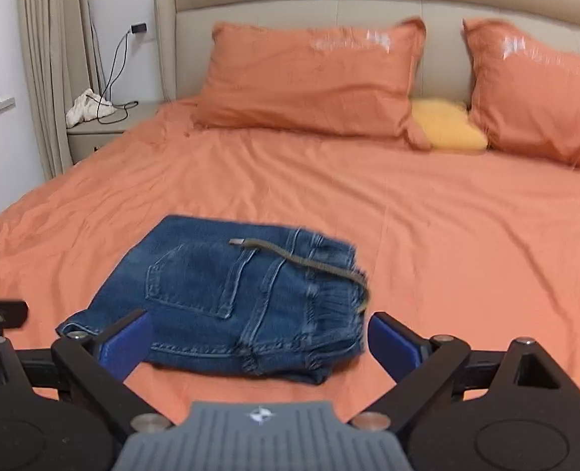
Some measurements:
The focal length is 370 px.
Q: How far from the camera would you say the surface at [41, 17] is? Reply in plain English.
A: From where the picture was taken, the surface at [41, 17] is about 97.0 cm away.
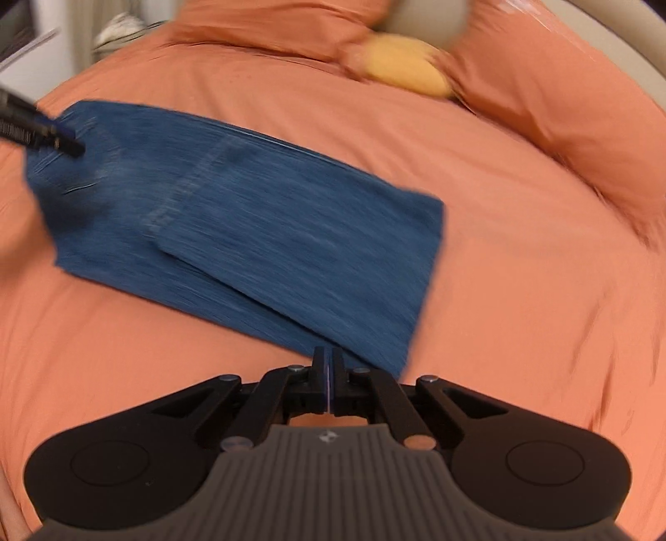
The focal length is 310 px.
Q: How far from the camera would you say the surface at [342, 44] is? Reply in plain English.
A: From where the picture was taken, the surface at [342, 44] is about 49.7 cm away.
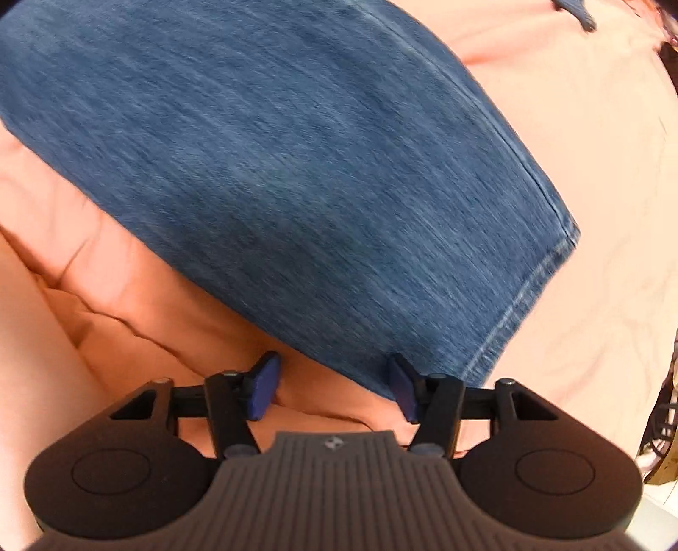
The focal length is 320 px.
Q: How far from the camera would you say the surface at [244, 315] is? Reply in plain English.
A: From where the picture was taken, the surface at [244, 315] is about 13.7 cm away.
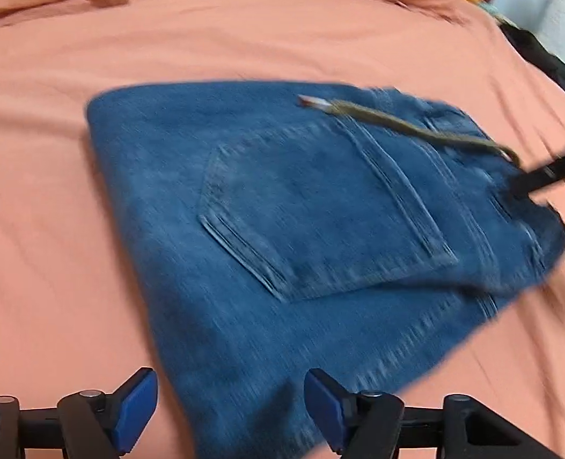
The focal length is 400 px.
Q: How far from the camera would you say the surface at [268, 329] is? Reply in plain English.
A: From where the picture was taken, the surface at [268, 329] is about 17.7 cm away.
